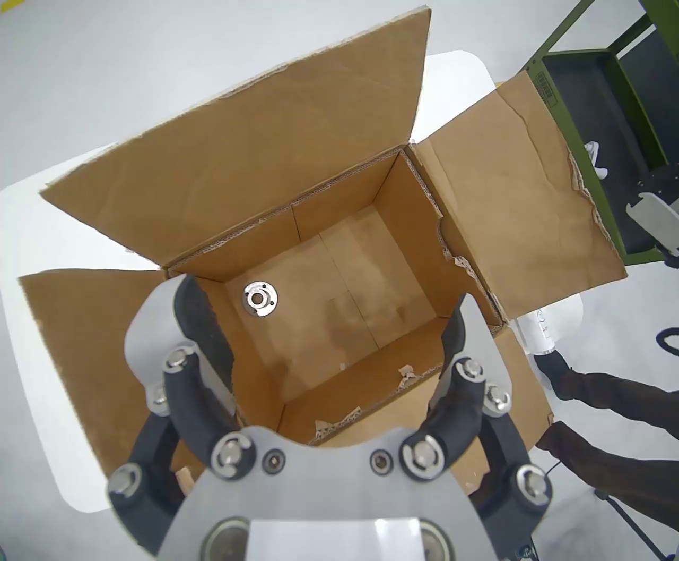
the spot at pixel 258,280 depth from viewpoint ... 419 mm.
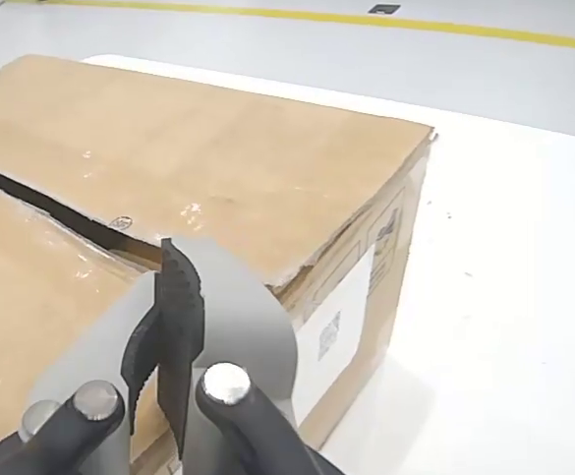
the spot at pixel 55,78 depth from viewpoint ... 291 mm.
